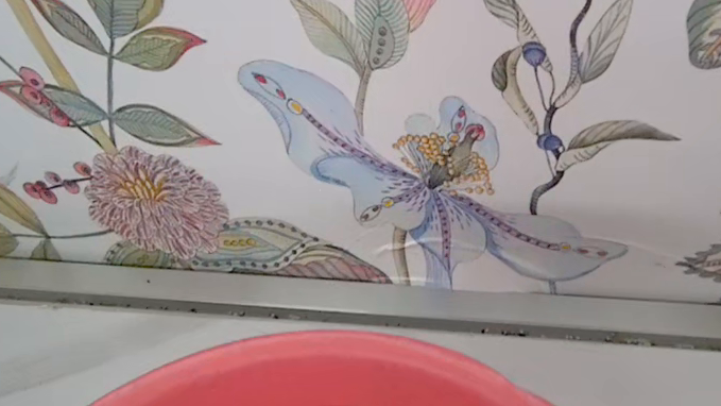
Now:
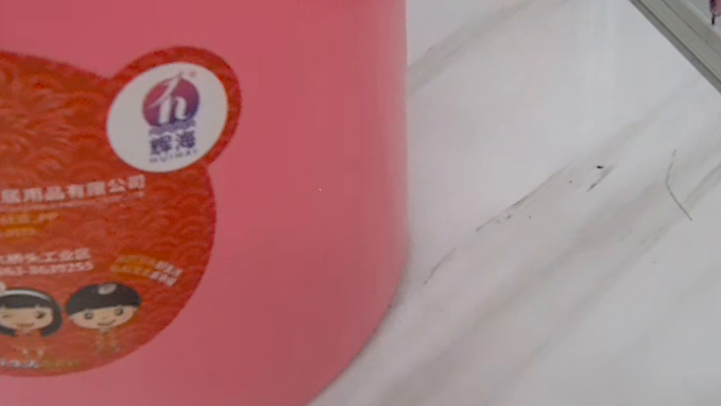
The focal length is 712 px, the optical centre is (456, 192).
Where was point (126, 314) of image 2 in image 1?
out of view
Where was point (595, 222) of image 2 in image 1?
out of view
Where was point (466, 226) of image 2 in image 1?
out of view
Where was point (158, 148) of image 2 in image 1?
out of view
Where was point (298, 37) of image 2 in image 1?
out of view
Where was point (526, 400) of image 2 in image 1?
out of view
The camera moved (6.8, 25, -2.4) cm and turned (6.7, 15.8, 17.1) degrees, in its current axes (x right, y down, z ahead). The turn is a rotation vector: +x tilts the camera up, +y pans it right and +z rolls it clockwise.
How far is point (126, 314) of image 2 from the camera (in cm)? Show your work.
In image 1: out of view, so can't triangulate
Depth by eye ≈ 15.7 cm
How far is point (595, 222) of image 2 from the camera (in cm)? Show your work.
In image 1: out of view, so can't triangulate
Depth by eye ≈ 26.0 cm
